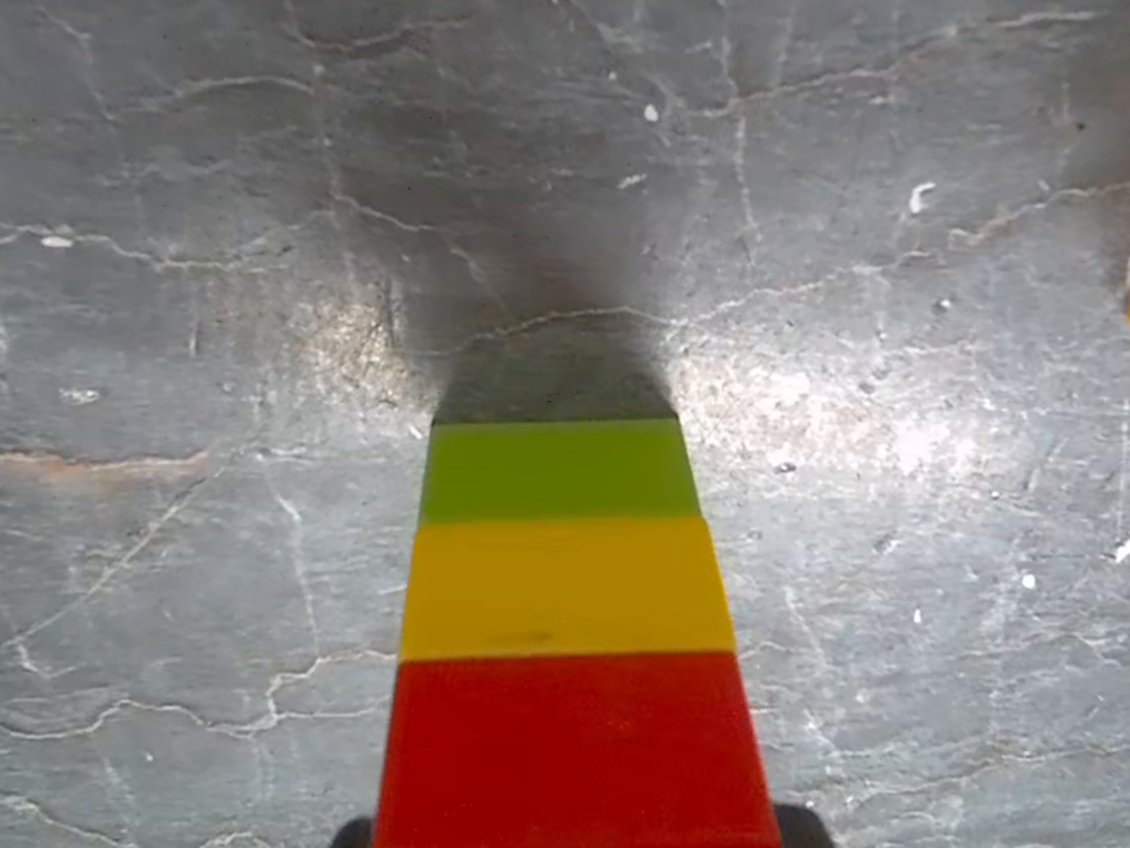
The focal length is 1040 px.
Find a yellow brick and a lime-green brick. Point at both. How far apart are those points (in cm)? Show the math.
Yellow brick: pixel (512, 588), depth ≈ 10.4 cm
Lime-green brick: pixel (605, 466), depth ≈ 12.0 cm
Gap in the image plane ≈ 1.3 cm
Depth gap = 12.0 − 10.4 = 1.6 cm
Straight-line distance = √(gap in the image plane² + depth gap²) = √(1.3² + 1.6²) = 2.1 cm
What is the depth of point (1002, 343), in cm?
12.7
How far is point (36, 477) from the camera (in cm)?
12.9
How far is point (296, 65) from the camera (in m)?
0.110
